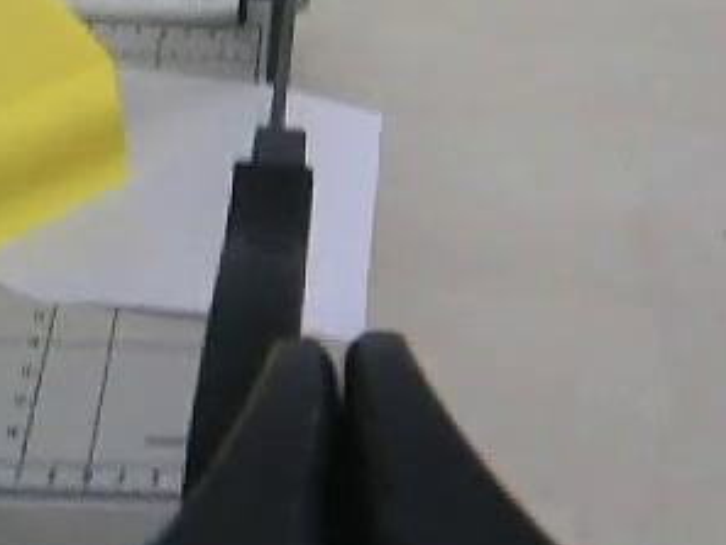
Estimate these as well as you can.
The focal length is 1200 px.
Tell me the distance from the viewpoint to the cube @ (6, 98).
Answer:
37.1 cm.
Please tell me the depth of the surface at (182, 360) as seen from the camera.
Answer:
38.8 cm.
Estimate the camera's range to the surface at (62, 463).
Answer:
36.7 cm.
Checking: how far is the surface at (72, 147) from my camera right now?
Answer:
39.7 cm.
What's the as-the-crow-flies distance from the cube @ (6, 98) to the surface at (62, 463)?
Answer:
11.2 cm.
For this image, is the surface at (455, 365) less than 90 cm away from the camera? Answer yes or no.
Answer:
Yes.
